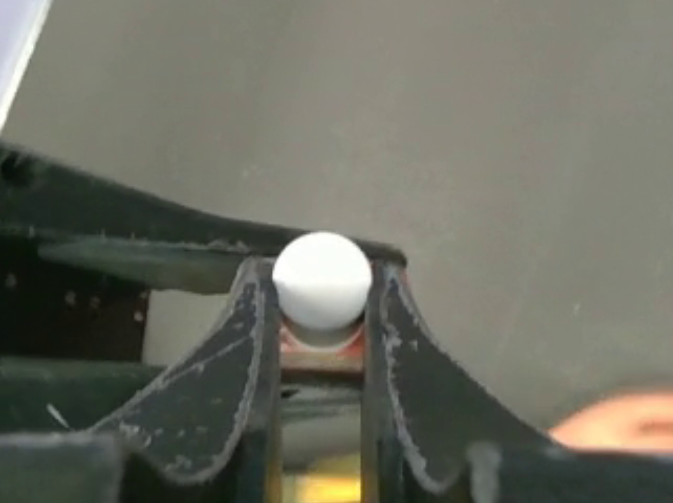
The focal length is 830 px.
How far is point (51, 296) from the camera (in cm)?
19.0
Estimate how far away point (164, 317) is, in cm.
65.4
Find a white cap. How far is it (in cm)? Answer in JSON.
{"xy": [321, 269], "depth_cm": 12.8}
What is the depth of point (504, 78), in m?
0.565
